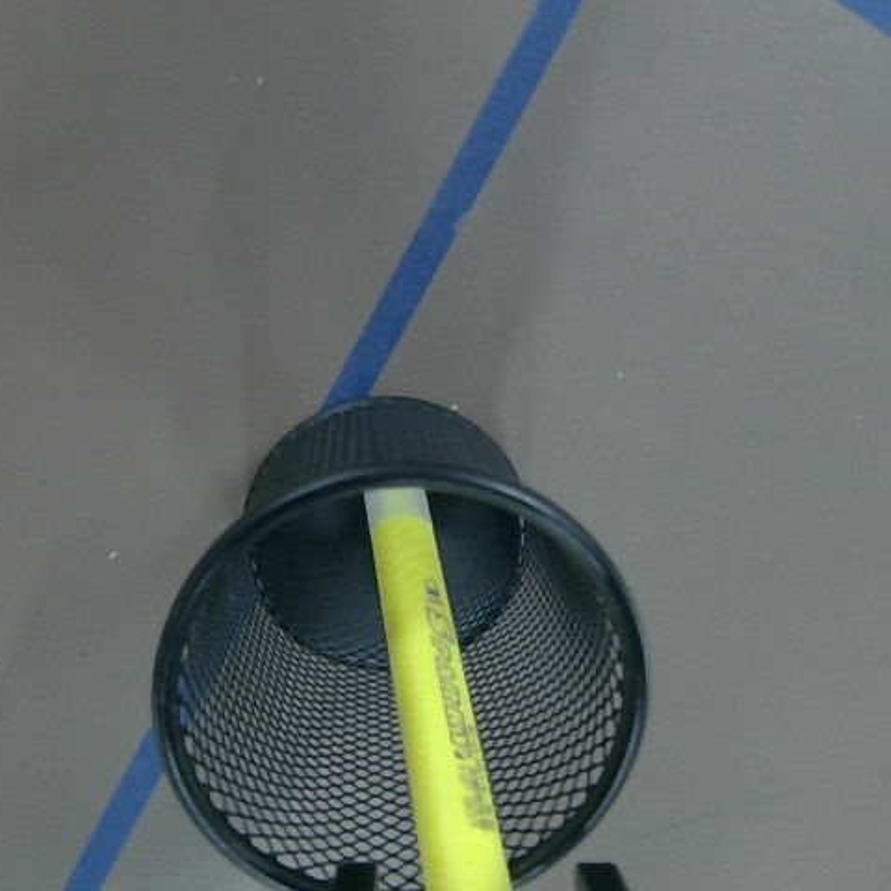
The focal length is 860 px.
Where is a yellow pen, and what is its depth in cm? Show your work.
Pixel: (437, 726)
Edges: (396, 697), (466, 686)
Apparent span = √((466 - 396)² + (697 - 686)²) = 71 px
Physical span ≈ 1.4 cm
Depth = focal length × physical span / apparent span = 860 × 1.4 / 71 = 17.0 cm
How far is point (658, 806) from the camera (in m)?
0.274
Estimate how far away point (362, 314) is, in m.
0.236
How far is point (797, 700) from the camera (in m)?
0.269
